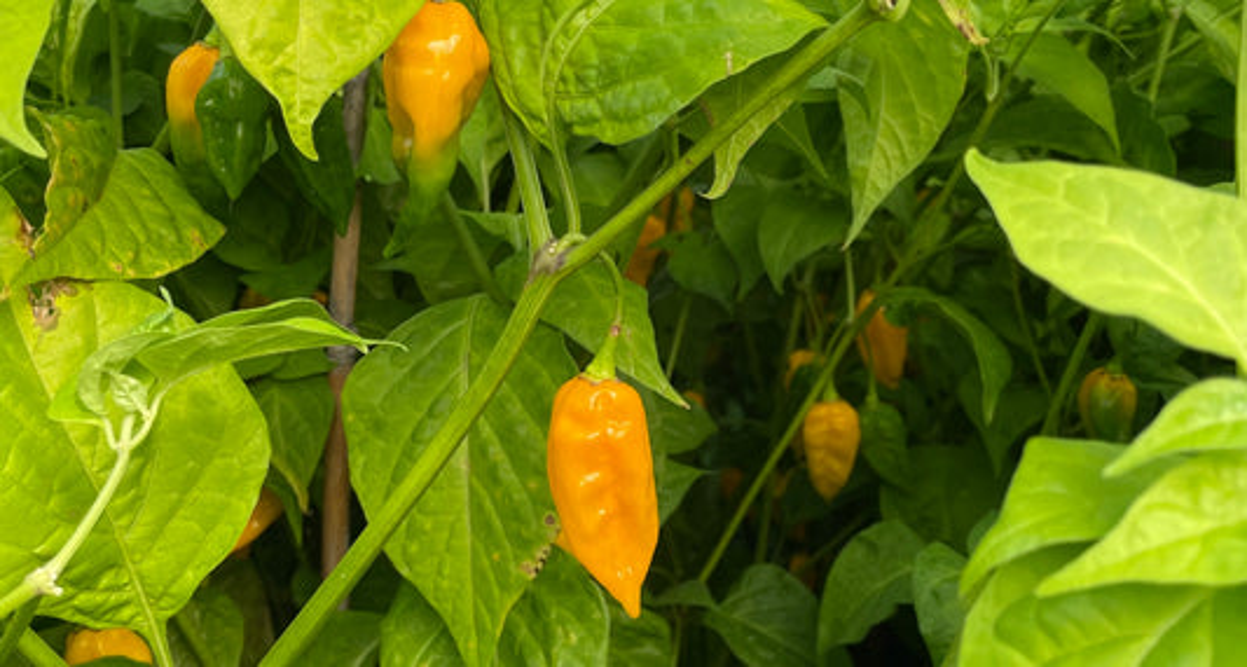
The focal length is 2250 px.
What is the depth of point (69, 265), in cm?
60.2
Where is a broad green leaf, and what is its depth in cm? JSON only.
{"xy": [127, 228], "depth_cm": 63.7}
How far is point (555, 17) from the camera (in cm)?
58.2
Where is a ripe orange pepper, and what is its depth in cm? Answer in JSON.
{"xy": [604, 483], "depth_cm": 60.5}
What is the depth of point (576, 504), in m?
0.601
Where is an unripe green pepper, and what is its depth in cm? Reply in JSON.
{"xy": [232, 125], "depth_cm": 62.3}
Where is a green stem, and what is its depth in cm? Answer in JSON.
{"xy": [527, 181], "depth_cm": 59.8}
